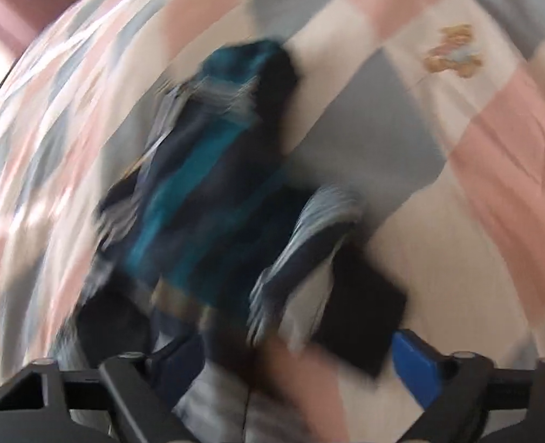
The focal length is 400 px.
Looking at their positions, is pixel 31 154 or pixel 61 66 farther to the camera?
pixel 61 66

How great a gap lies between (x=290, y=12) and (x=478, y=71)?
0.679 ft

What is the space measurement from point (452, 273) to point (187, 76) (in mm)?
314

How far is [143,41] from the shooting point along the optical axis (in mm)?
450

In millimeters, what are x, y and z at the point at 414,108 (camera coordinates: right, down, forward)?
(106, -86, 282)

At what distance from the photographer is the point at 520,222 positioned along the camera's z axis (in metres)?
0.22

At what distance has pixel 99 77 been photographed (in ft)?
1.59

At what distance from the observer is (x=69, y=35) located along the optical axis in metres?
0.61

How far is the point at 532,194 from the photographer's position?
223 mm

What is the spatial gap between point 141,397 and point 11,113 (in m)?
0.67

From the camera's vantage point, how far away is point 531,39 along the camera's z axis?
27.8 centimetres

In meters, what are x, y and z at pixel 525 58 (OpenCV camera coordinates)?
(0.210, -0.141, 0.270)

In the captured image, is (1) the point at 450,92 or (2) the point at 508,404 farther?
(1) the point at 450,92

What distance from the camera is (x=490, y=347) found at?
0.20 m

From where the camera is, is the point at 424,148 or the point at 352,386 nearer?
the point at 352,386

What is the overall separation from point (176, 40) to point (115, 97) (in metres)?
0.10

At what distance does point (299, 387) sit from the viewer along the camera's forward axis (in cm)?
22.4

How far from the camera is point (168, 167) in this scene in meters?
0.26

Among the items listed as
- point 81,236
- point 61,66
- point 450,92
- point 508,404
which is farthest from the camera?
point 61,66

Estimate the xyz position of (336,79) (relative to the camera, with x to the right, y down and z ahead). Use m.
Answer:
(0.052, -0.120, 0.321)

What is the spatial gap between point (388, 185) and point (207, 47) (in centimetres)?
25.8

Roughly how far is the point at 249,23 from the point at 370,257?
295 mm

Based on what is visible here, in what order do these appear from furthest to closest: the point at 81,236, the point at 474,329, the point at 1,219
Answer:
the point at 1,219
the point at 81,236
the point at 474,329
